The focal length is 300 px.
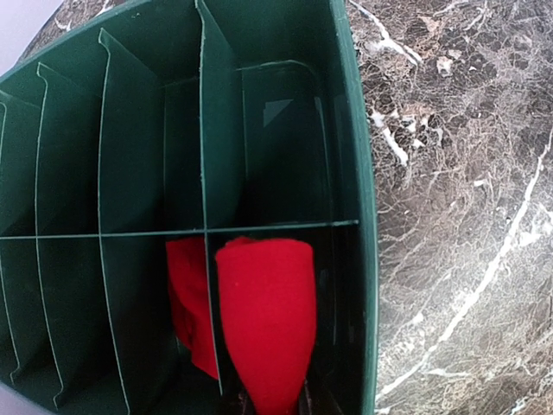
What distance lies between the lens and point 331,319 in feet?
0.551

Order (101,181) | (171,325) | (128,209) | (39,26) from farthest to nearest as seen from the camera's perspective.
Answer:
(39,26) > (171,325) > (128,209) > (101,181)

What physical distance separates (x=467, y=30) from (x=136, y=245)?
26.6cm

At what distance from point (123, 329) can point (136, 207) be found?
2.73 inches

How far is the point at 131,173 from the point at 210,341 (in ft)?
0.344

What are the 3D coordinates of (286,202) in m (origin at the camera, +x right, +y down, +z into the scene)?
(0.010, -0.004, 0.176)

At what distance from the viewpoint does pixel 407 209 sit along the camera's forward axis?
0.165 m

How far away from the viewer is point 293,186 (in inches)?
6.90

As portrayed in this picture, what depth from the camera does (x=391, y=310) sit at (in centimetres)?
16.5

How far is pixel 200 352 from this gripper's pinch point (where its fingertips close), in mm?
85

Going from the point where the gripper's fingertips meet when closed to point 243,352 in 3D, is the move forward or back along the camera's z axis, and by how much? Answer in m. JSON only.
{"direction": "back", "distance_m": 0.018}

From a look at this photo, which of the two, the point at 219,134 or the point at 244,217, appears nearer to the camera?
the point at 219,134

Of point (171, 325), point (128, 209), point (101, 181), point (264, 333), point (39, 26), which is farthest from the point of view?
point (39, 26)

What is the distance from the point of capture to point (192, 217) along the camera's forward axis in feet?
0.614

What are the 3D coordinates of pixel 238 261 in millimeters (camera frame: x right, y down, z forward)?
(-8, 14, 77)

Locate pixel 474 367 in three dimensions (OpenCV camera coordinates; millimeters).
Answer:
(141, 108, 150)

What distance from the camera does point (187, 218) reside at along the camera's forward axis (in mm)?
188

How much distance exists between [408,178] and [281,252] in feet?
0.406

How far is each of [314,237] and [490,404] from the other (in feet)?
0.624

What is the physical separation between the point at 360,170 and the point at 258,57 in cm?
12.7

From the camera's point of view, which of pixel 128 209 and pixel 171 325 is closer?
pixel 128 209

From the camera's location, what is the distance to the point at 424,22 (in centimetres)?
16.4

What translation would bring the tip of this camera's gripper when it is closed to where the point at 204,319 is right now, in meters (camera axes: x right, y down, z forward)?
(-0.036, 0.005, 0.054)

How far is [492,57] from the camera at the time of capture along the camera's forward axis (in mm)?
153

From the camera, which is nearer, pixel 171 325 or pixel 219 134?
pixel 219 134

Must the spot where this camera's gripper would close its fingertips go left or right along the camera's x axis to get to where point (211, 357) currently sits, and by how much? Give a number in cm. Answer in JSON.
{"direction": "left", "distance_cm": 3.5}

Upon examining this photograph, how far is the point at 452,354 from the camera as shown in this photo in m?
0.154
